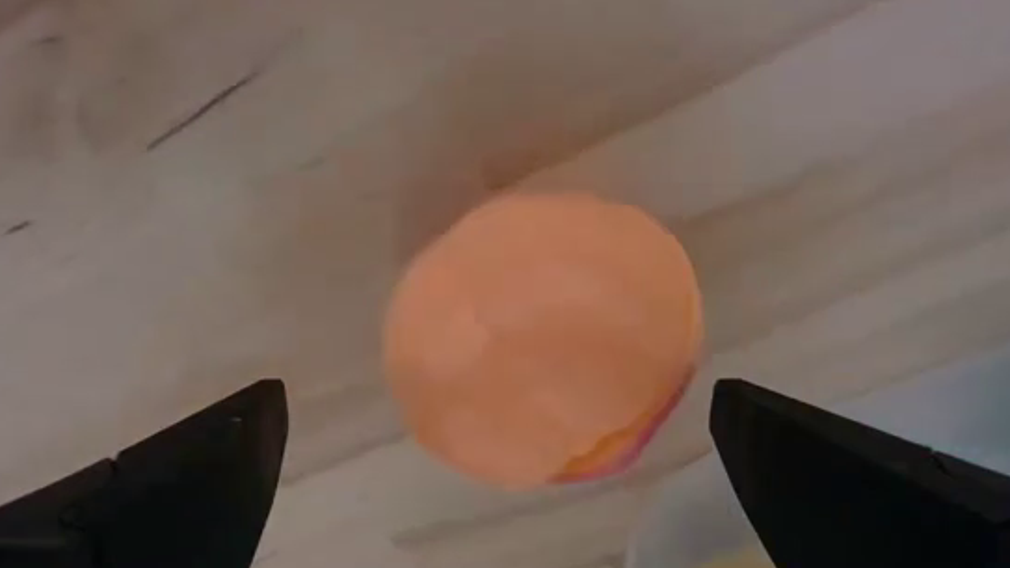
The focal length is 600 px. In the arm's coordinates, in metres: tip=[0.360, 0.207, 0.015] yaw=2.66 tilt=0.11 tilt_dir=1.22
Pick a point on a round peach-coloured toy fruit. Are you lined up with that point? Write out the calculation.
Round peach-coloured toy fruit: at (542, 339)
Where the gripper would land: (504, 412)
Offset right in the image ≈ 0.004 m
Offset up in the image ≈ 0.021 m
Image right, in the arm's axes = (cos(yaw), sin(yaw)) = (cos(2.66), sin(2.66)) = (-0.886, 0.463)
Image up, in the arm's axes = (-sin(yaw), cos(yaw)) = (-0.463, -0.886)
Move = offset right × image right + offset up × image up = 0.004 × (-0.886, 0.463) + 0.021 × (-0.463, -0.886) = (-0.013, -0.017) m
New position = tip + move = (0.360, 0.207) + (-0.013, -0.017) = (0.347, 0.190) m
Distance to move = √((-0.013)² + (-0.017)²) = 0.021 m
Lined up (within 0.02 m)? 0.021 ≥ 0.02, so no
